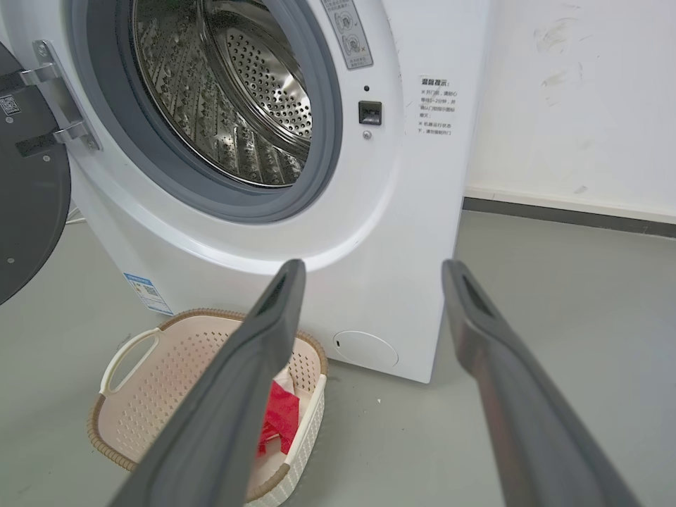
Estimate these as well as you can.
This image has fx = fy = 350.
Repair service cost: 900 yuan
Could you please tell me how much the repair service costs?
The repair service costs 900 yuan.

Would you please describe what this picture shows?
A gripper's two grey fingers point towards an open white front-loading washing machine, with a light-coloured basket holding some red and white fabric on the grey floor in front of it.

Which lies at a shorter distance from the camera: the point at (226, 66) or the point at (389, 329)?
The point at (389, 329)

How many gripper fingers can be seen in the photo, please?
Two gripper fingers can be seen.

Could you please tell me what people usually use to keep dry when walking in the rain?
An umbrella or a raincoat.

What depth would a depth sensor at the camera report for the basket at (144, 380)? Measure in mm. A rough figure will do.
564 mm

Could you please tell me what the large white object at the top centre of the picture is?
It is a front-loading washing machine with its door open.

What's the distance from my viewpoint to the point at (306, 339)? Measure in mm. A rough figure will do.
537 mm

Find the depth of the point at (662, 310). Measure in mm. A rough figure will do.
665 mm

